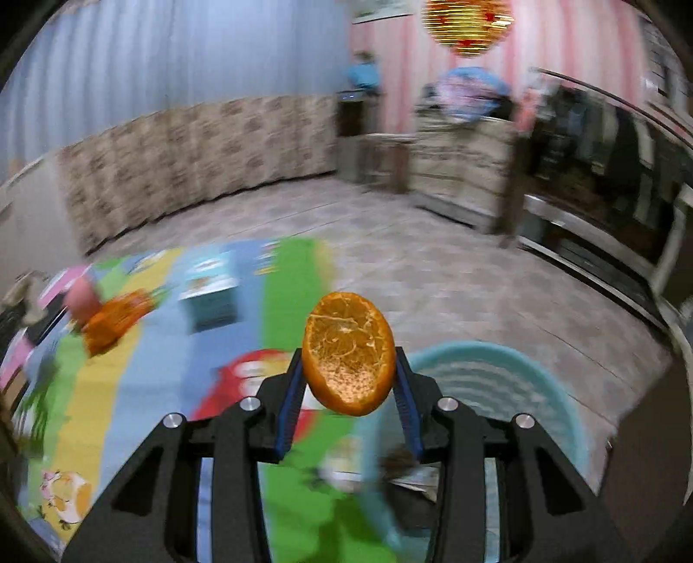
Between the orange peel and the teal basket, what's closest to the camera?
The orange peel
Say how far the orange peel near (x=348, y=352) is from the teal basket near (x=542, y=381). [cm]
28.6 centimeters
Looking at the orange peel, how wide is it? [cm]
3.6 centimeters
